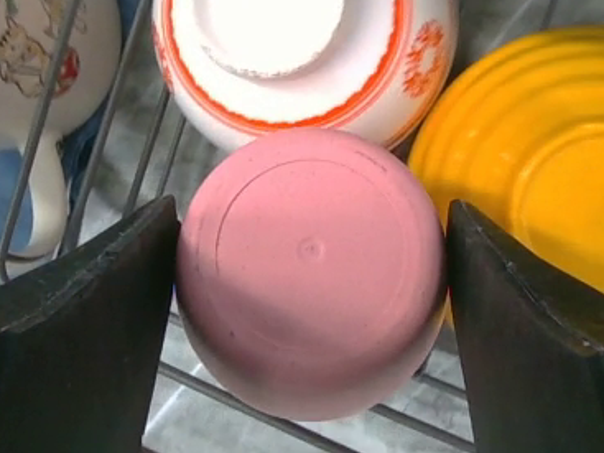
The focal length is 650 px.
[request] What's the minimum gripper opening that fits around the pink cup located at (311, 280) in centimetres?
[reply] The pink cup located at (311, 280): about 5.4 centimetres.
[request] Nearer to camera: the yellow bowl located at (596, 140), or the pink cup located at (311, 280)?
[reply] The pink cup, I think.
